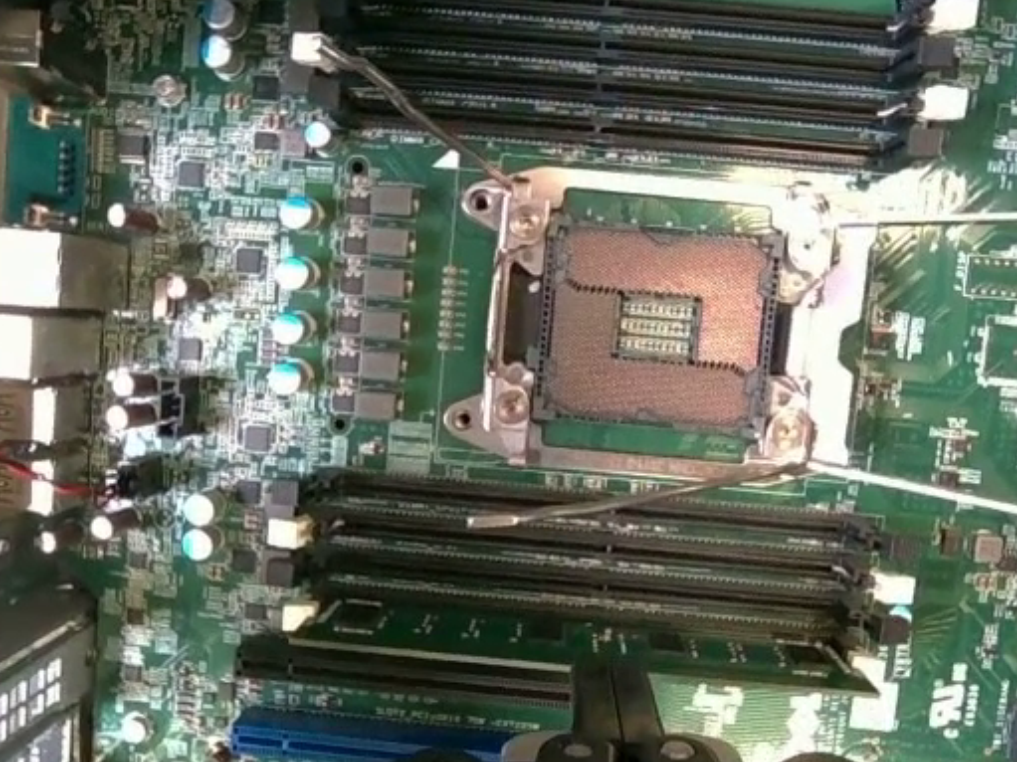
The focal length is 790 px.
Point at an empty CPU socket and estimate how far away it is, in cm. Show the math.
Pixel: (653, 329)
Edges: (545, 320), (771, 337)
Apparent size = √((771 - 545)² + (337 - 320)²) = 227 px
Actual size ≈ 5.8 cm
Distance from the camera = focal length · actual size / apparent size = 790 · 5.8 / 227 = 20.2 cm
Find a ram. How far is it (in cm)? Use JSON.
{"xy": [502, 635], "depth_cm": 19.0}
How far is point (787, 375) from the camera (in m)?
0.199
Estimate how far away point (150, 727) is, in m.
0.213
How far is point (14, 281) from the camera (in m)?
0.175
